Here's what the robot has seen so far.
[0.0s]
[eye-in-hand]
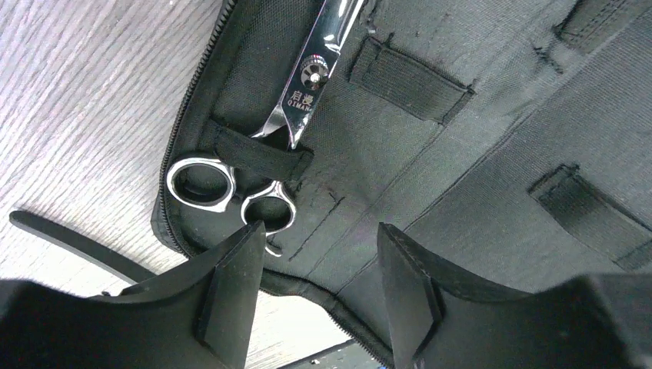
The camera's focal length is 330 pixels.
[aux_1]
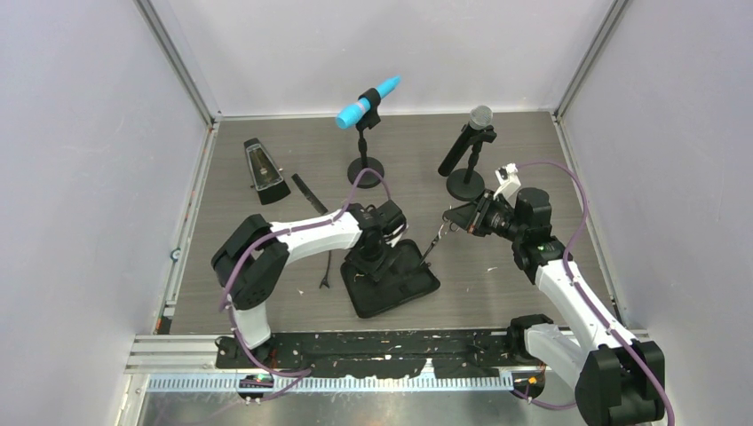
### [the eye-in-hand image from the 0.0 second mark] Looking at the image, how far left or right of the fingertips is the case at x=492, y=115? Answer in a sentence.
Relative to the jaws, the side-to-side position of the case at x=492, y=115 is 65 millimetres to the right.

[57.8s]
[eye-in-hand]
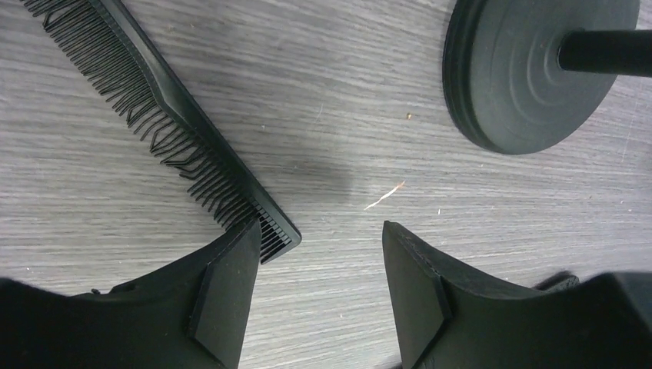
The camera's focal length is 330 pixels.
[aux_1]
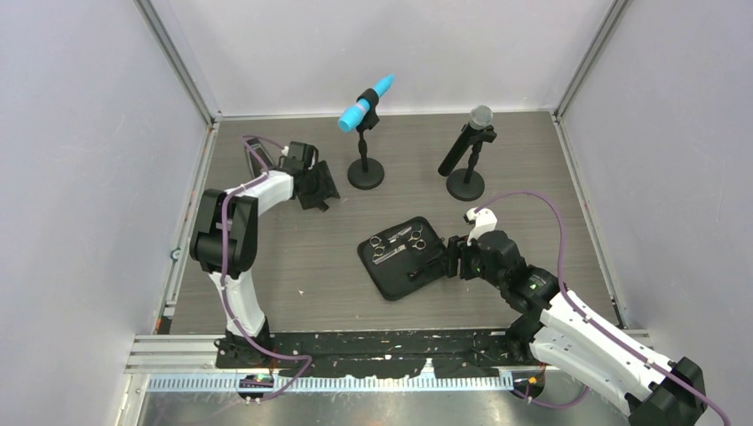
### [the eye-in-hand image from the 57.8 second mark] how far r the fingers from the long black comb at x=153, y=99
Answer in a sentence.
The long black comb at x=153, y=99 lies roughly 82 millimetres from the fingertips.

